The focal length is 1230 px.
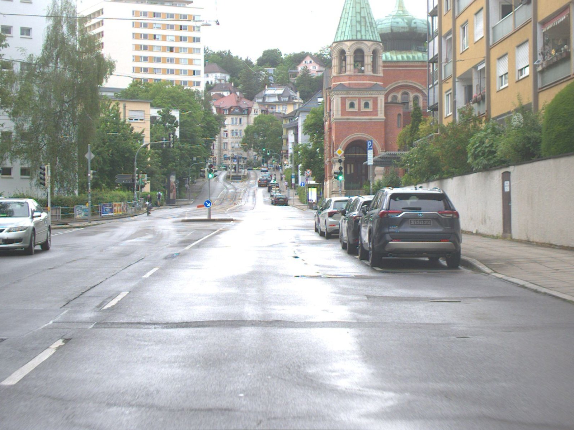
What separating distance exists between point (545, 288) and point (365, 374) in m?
10.1

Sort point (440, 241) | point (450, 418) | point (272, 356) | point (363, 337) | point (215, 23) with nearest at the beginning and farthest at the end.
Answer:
point (450, 418) < point (272, 356) < point (363, 337) < point (440, 241) < point (215, 23)

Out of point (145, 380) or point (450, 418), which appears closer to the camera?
point (450, 418)

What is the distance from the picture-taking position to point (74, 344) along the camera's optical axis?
12537 millimetres

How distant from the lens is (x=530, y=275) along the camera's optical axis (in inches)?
902

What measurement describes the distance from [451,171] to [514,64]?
24.7 ft

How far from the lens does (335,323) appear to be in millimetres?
14504

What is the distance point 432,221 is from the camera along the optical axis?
24.7 m

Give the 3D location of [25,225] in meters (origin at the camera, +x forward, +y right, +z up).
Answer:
(30.32, -6.48, -0.27)

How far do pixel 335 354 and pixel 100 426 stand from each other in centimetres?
385

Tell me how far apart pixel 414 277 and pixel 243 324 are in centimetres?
1069

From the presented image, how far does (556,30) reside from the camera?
148 ft

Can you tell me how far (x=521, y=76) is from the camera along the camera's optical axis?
50.3 meters

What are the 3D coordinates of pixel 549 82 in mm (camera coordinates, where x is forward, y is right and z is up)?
(45247, 9624, 4816)

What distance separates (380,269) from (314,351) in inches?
513

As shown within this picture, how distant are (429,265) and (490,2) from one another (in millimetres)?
33219

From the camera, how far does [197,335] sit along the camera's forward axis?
1345cm

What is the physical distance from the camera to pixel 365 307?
1666 centimetres

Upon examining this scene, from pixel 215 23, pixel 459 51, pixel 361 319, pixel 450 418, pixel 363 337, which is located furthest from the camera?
pixel 459 51

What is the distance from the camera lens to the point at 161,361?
11333 millimetres

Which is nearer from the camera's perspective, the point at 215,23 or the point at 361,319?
the point at 361,319

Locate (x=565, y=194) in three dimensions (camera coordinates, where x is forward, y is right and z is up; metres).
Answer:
(29.92, 6.74, 0.50)

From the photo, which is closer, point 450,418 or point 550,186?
point 450,418
